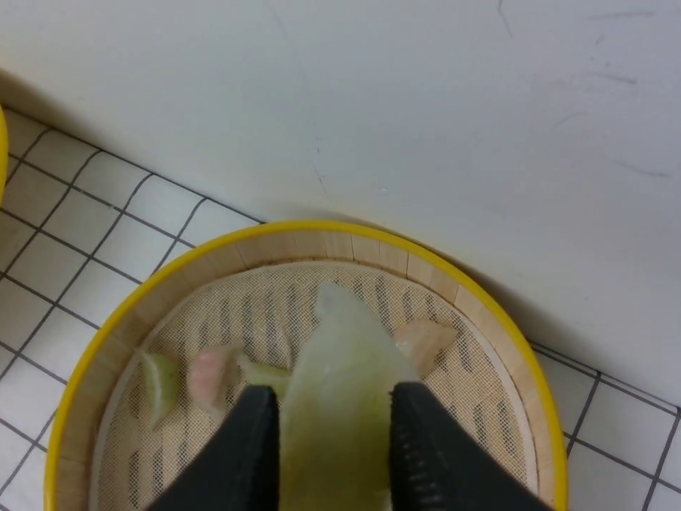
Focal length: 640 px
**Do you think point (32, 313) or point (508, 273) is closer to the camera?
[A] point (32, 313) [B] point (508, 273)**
[B]

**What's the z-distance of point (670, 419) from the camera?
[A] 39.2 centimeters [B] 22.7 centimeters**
[A]

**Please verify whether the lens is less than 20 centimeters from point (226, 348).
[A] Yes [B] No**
[B]

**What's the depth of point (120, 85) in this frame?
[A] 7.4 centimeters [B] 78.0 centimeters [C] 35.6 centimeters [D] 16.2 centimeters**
[C]

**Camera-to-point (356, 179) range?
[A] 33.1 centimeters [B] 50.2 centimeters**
[A]

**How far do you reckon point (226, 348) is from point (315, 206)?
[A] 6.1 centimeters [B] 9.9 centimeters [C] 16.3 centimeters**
[B]

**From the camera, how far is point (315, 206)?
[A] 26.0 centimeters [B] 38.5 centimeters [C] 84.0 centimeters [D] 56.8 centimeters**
[B]

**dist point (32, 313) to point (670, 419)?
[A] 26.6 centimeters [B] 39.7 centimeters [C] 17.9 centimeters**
[B]

